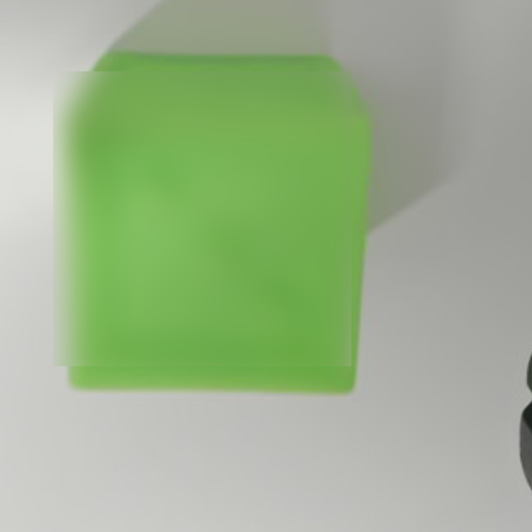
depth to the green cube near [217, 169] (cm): 14.9
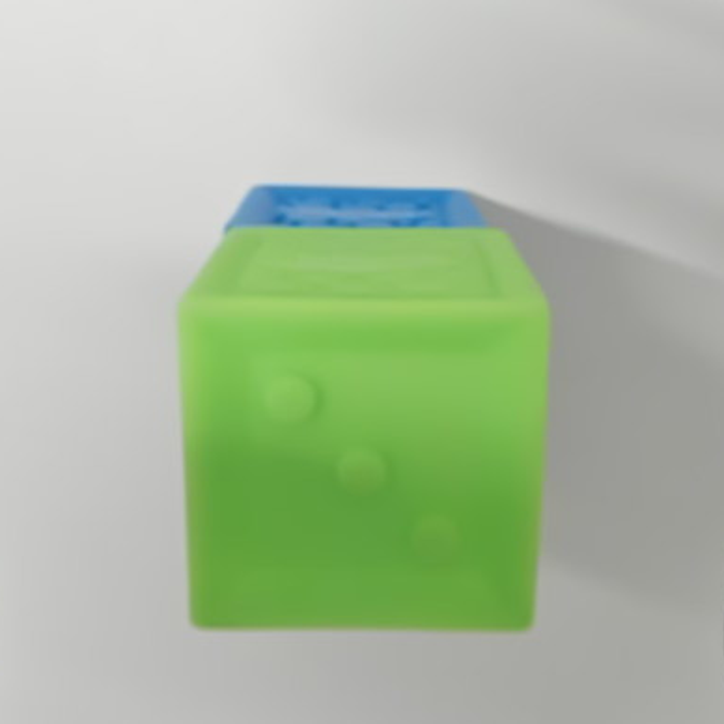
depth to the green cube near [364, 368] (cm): 13.5
